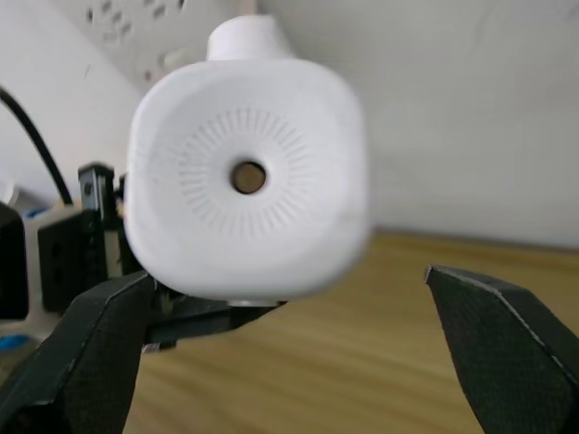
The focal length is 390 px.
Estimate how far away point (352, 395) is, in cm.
28.3
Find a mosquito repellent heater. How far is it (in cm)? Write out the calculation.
Location: (248, 187)
Edge pixels: (128, 159), (366, 159)
Size in the image = 366 - 128 = 238 px
Actual size ~ 5.0 cm
Distance = focal length * actual size / size in the image = 390 * 5.0 / 238 = 8.2 cm
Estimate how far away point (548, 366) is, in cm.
6.2
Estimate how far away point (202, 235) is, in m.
0.083
